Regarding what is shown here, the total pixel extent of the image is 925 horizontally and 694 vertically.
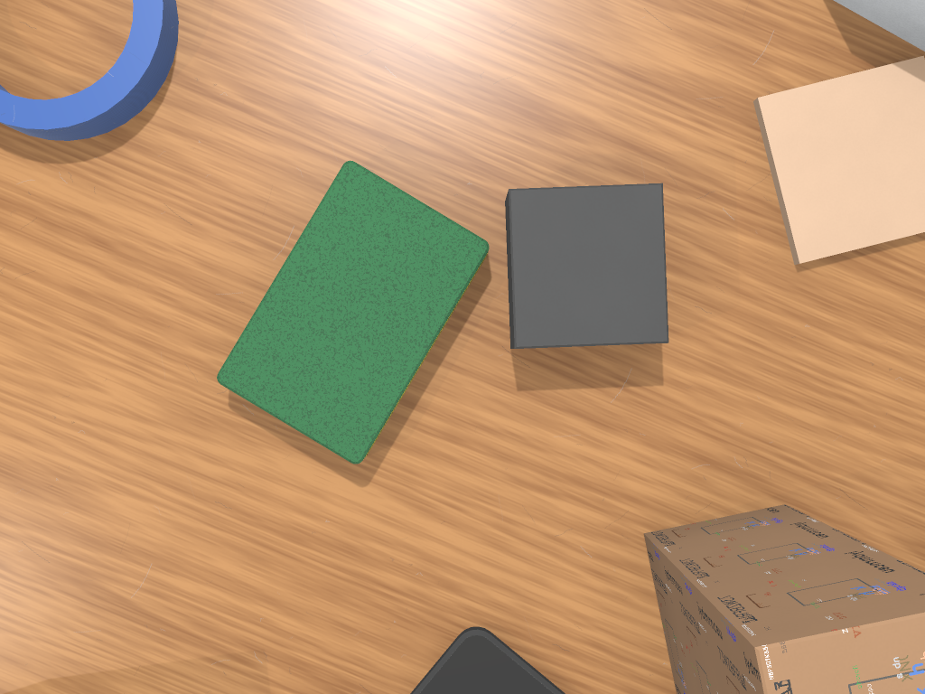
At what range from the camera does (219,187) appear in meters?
0.46

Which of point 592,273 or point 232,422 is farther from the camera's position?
point 232,422

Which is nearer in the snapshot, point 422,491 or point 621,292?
point 621,292

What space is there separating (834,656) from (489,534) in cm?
19.7

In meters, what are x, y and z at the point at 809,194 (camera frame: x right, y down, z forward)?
(0.150, -0.066, 0.452)

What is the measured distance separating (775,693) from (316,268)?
0.804 ft

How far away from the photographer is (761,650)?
28.4 centimetres

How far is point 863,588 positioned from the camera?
316mm

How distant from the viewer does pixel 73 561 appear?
0.46 meters

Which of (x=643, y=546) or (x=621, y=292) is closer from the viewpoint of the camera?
(x=621, y=292)

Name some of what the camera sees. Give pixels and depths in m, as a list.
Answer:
- tile [848, 158]: 0.452 m

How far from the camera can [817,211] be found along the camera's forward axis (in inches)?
17.80

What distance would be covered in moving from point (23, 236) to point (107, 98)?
75 mm

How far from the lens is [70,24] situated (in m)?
0.46

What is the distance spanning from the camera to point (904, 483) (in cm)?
45.9

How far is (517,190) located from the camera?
16.60 inches

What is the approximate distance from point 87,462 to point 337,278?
0.460 ft

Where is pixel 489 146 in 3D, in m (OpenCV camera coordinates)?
(0.012, -0.088, 0.459)
